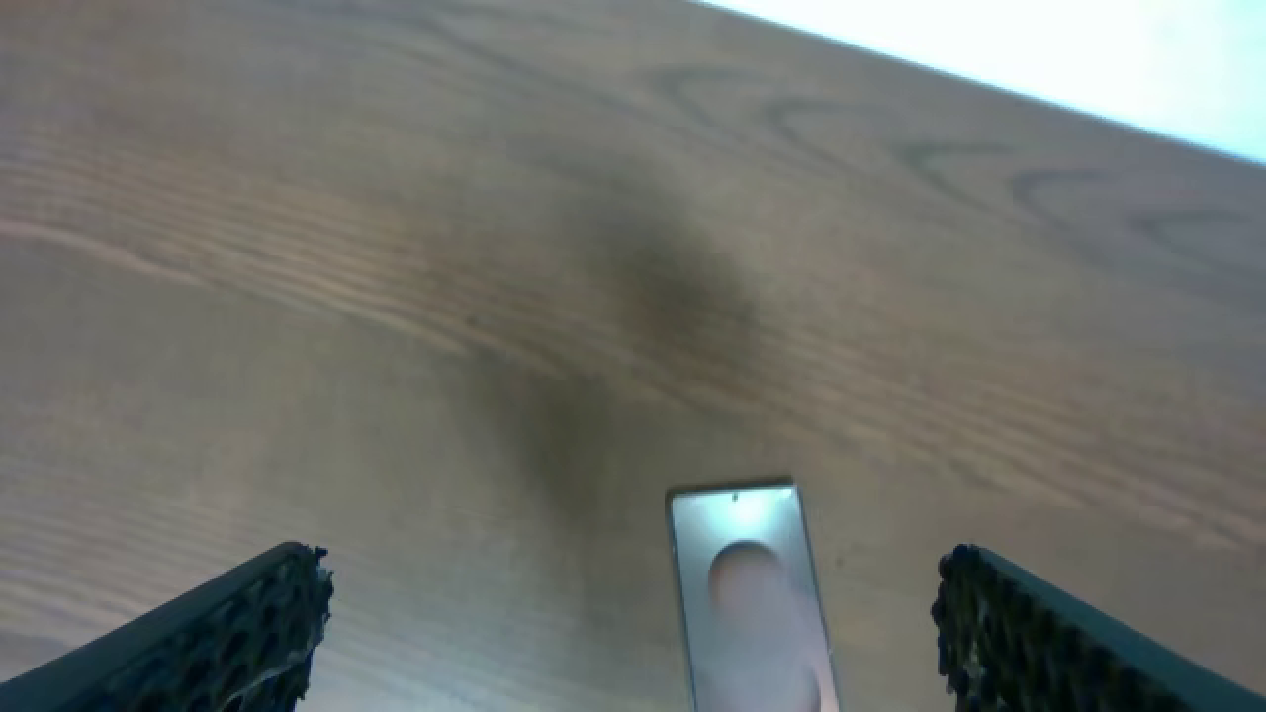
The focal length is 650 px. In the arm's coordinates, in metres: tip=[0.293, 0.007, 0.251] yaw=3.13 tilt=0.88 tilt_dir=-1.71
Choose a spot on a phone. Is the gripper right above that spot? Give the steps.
Phone: at (758, 641)
Going straight down, the gripper lands at: (555, 622)
Gap right in the image ≈ 0.106 m
Gap up in the image ≈ -0.008 m
Image right, in the arm's axes = (cos(yaw), sin(yaw)) = (cos(3.13), sin(3.13)) = (-1.000, 0.012)
Image up, in the arm's axes = (-sin(yaw), cos(yaw)) = (-0.012, -1.000)
Move = gap right · image right + gap up · image up = 0.106 · (-1.000, 0.012) + (-0.008) · (-0.012, -1.000) = (-0.106, 0.009) m
Goal = tip + move = (0.293, 0.007) + (-0.106, 0.009) = (0.187, 0.016) m
Length of the move = √((-0.106)² + 0.009²) = 0.106 m
Lined up (within 0.02 m)? 0.106 ≥ 0.02, so no
